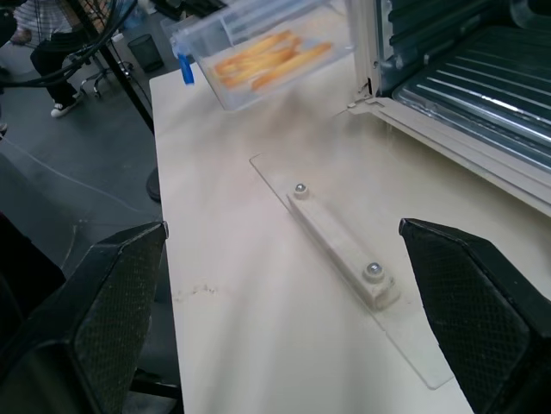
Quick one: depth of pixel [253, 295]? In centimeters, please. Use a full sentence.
Pixel [253, 295] lies at roughly 25.8 cm from the camera.

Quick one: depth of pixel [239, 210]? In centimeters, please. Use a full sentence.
Pixel [239, 210] lies at roughly 32.9 cm from the camera.

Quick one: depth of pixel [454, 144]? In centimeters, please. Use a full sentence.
Pixel [454, 144] lies at roughly 26.6 cm from the camera.

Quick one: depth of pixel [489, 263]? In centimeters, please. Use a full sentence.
Pixel [489, 263] lies at roughly 6.8 cm from the camera.

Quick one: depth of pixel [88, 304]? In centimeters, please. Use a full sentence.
Pixel [88, 304] lies at roughly 6.0 cm from the camera.

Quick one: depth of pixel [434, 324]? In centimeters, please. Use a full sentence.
Pixel [434, 324] lies at roughly 8.3 cm from the camera.

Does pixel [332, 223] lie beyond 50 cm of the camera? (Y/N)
N.

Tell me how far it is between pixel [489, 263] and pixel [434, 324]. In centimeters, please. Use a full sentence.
Between pixel [489, 263] and pixel [434, 324], the distance is 2.3 cm.

